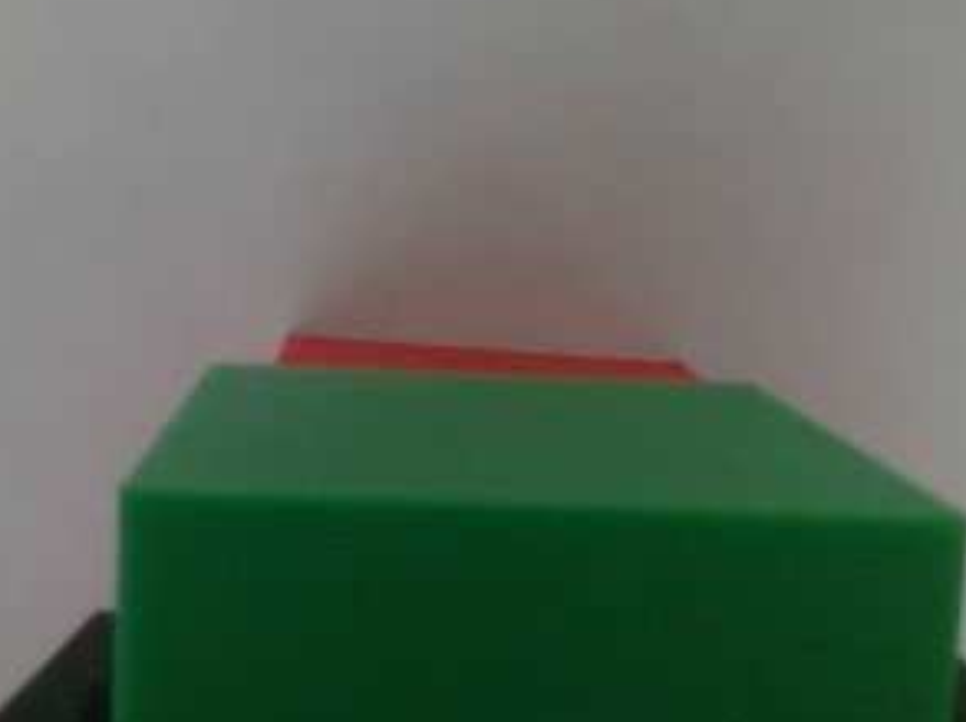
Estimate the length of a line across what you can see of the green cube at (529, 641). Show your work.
Physical size ≈ 5.3 cm
Opposite edges: (117, 641), (957, 641)
Size in pixels = 957 - 117 = 840 px
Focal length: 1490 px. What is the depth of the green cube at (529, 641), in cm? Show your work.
Distance from the camera = focal length × physical size / size in pixels = 1490 × 5.3 / 840 = 9.4 cm
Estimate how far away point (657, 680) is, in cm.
9.3
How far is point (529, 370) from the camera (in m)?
0.185
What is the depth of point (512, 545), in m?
0.092
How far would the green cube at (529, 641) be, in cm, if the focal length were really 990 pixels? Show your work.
Distance from the camera = focal length × physical size / size in pixels = 990 × 5.3 / 840 = 6.2 cm
